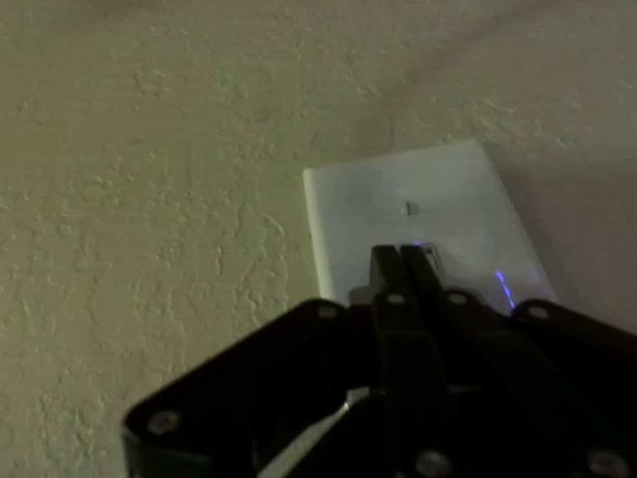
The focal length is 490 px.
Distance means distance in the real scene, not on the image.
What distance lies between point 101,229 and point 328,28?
0.550 feet

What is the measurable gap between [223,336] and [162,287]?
0.036m

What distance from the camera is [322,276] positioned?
185 mm

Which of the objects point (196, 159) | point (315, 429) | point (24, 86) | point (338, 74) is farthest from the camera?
point (24, 86)

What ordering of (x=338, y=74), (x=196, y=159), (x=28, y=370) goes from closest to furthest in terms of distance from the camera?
(x=28, y=370)
(x=196, y=159)
(x=338, y=74)

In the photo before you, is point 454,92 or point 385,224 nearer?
point 385,224

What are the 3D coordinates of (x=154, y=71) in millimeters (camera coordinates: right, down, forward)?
(-94, -96, 279)

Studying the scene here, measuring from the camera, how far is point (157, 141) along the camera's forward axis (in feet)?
0.801

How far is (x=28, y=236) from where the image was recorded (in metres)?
0.219

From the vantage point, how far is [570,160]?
0.205 meters

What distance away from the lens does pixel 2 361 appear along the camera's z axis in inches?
7.27

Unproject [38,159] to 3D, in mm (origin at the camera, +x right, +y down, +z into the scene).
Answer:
(-144, -41, 249)

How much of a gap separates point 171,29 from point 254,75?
3.10 inches

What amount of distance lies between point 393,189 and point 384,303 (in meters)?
0.090

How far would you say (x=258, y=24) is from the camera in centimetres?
29.1

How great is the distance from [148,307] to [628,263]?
0.588 ft

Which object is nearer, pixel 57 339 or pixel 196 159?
pixel 57 339

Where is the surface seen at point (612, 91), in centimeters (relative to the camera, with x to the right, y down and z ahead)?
(13.4, -6.8, 22.4)

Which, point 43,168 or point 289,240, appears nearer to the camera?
point 289,240

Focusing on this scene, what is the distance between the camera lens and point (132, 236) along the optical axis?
0.212 metres

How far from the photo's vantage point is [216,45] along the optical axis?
0.935ft

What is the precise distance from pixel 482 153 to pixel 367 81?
0.074 meters

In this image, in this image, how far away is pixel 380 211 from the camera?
0.656 ft
